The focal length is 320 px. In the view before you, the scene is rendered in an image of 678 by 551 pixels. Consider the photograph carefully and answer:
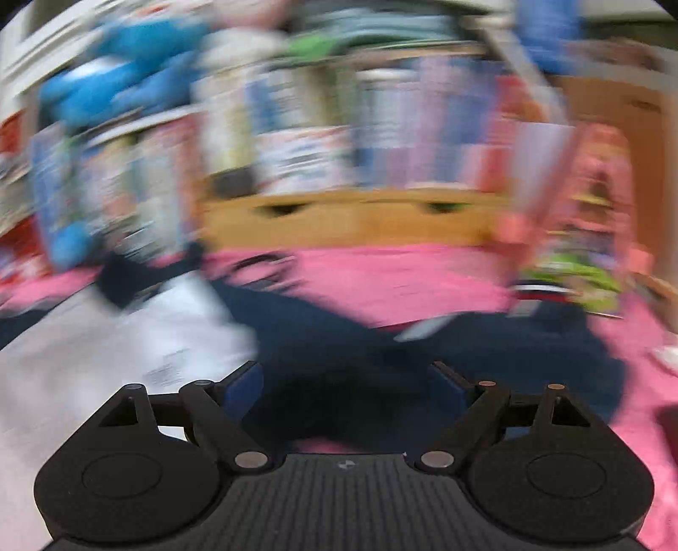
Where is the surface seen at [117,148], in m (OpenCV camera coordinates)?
(-0.377, -0.237, 0.382)

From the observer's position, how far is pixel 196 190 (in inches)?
16.03

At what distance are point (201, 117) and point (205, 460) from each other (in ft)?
1.653

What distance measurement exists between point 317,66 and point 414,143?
0.191 metres

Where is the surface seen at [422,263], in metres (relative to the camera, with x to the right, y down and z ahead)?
(0.098, -0.038, 0.398)

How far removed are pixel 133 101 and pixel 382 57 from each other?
1.287 ft

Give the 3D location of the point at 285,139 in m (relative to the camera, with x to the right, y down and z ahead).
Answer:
(-0.081, -0.204, 0.383)

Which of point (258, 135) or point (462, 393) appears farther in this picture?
point (258, 135)

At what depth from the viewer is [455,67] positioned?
36.0cm

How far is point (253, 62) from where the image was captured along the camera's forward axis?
379 mm

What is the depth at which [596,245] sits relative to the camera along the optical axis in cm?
26.7

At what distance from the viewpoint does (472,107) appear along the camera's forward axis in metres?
0.392

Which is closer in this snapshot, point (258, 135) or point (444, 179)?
point (258, 135)

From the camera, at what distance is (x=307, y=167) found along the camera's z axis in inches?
15.75

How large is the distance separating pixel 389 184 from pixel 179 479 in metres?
0.439

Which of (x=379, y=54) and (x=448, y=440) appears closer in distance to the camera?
(x=448, y=440)

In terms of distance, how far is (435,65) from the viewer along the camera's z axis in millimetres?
357

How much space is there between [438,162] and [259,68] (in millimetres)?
311

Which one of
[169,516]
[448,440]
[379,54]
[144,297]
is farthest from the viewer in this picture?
[379,54]

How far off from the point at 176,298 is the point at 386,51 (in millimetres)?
431

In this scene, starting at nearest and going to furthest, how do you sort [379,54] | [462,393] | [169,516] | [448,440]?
[169,516] → [448,440] → [462,393] → [379,54]

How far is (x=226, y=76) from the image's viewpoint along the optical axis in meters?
0.380

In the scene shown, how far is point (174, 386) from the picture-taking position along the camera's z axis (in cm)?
19.3
